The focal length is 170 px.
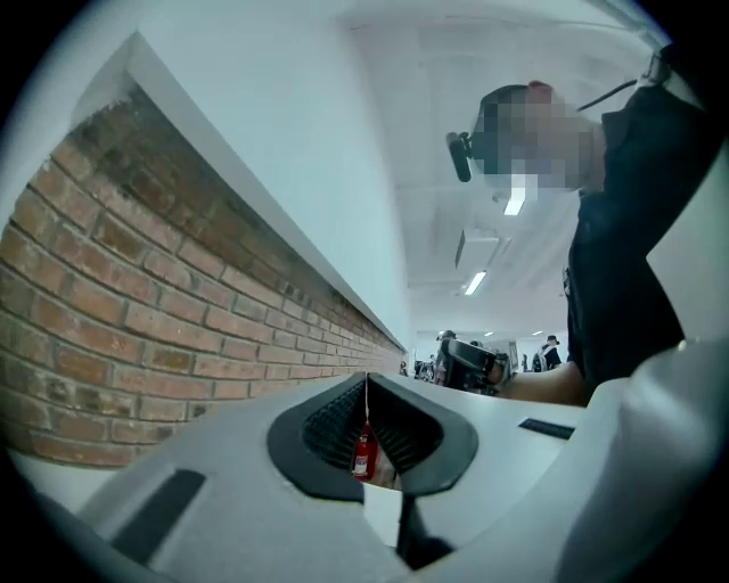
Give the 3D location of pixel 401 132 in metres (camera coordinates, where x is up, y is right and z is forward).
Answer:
(1.643, 0.397, 1.458)

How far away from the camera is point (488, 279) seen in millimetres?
3618

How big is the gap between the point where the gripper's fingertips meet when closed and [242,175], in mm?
440

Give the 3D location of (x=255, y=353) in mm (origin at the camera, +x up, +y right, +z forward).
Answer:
(-210, -335, 459)

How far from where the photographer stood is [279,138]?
326 mm

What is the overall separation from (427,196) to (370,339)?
2.033 m

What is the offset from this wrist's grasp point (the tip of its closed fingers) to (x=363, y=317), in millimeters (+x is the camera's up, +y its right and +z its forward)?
(-210, -12, 1311)

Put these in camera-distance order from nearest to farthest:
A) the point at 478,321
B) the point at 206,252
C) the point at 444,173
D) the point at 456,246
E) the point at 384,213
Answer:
the point at 206,252 → the point at 384,213 → the point at 444,173 → the point at 456,246 → the point at 478,321

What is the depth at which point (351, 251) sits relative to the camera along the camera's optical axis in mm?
789

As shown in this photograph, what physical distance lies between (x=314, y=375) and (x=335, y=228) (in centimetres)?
67.2

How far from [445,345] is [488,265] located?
12.443 ft

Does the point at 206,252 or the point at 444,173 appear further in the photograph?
the point at 444,173

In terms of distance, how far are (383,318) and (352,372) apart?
1.723ft

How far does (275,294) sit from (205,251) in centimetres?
26.5

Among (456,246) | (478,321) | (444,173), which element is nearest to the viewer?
(444,173)

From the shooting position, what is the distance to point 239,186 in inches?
12.49

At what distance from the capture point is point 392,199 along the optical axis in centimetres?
194.7

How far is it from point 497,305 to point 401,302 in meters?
4.066

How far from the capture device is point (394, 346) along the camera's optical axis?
3017 mm

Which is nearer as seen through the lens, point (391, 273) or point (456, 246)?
point (391, 273)

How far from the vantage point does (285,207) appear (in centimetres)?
38.6

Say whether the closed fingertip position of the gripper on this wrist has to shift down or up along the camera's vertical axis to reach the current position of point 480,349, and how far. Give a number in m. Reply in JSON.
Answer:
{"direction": "down", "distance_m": 0.049}

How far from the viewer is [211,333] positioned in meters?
0.335

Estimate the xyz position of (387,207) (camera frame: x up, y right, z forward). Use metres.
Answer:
(0.791, 0.237, 1.644)

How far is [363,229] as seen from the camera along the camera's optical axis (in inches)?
37.91

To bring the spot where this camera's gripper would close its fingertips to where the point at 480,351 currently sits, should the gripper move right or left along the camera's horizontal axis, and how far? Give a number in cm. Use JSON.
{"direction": "right", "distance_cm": 17.7}

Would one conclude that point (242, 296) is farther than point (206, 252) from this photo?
Yes
